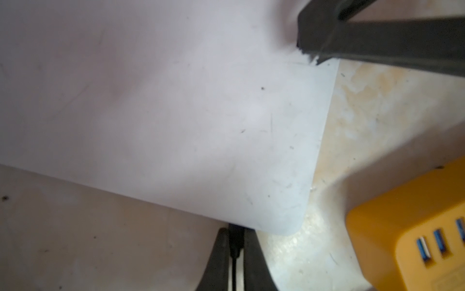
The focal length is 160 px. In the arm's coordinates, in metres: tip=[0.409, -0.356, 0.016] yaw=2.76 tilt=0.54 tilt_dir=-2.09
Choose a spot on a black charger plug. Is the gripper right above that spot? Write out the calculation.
Black charger plug: pixel (236, 237)
Going straight down, the gripper lands at: (234, 235)
Gap right in the picture ≈ 0.001 m
Gap up in the picture ≈ 0.001 m
Picture right, in the arm's axes = (cos(yaw), sin(yaw)) = (cos(2.76), sin(2.76)) = (-0.928, 0.372)
Picture up, in the arm's axes = (-sin(yaw), cos(yaw)) = (-0.372, -0.928)
Move = gap right × picture right + gap up × picture up = 0.001 × (-0.928, 0.372) + 0.001 × (-0.372, -0.928) = (-0.001, -0.001) m
Target = tip + move = (0.409, -0.356) + (-0.001, -0.001) = (0.408, -0.357) m
Length of the move = √((-0.001)² + (-0.001)²) = 0.001 m
Lined up (within 0.02 m)? 0.001 < 0.02, so yes
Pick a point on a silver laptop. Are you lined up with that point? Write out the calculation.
Silver laptop: pixel (176, 113)
Going straight down, the gripper lands at: (234, 235)
Gap right in the picture ≈ -0.031 m
Gap up in the picture ≈ 0.063 m
Picture right, in the arm's axes = (cos(yaw), sin(yaw)) = (cos(2.76), sin(2.76)) = (-0.928, 0.372)
Picture up, in the arm's axes = (-sin(yaw), cos(yaw)) = (-0.372, -0.928)
Move = gap right × picture right + gap up × picture up = -0.031 × (-0.928, 0.372) + 0.063 × (-0.372, -0.928) = (0.005, -0.070) m
Target = tip + move = (0.409, -0.356) + (0.005, -0.070) = (0.414, -0.426) m
Length of the move = √(0.005² + (-0.070)²) = 0.070 m
Lined up (within 0.02 m)? 0.070 ≥ 0.02, so no
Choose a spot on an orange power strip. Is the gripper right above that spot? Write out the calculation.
Orange power strip: pixel (407, 226)
Going straight down, the gripper lands at: (234, 235)
Gap right in the picture ≈ 0.082 m
Gap up in the picture ≈ 0.011 m
Picture right, in the arm's axes = (cos(yaw), sin(yaw)) = (cos(2.76), sin(2.76)) = (-0.928, 0.372)
Picture up, in the arm's axes = (-sin(yaw), cos(yaw)) = (-0.372, -0.928)
Move = gap right × picture right + gap up × picture up = 0.082 × (-0.928, 0.372) + 0.011 × (-0.372, -0.928) = (-0.080, 0.020) m
Target = tip + move = (0.409, -0.356) + (-0.080, 0.020) = (0.329, -0.336) m
Length of the move = √((-0.080)² + 0.020²) = 0.082 m
Lined up (within 0.02 m)? 0.082 ≥ 0.02, so no
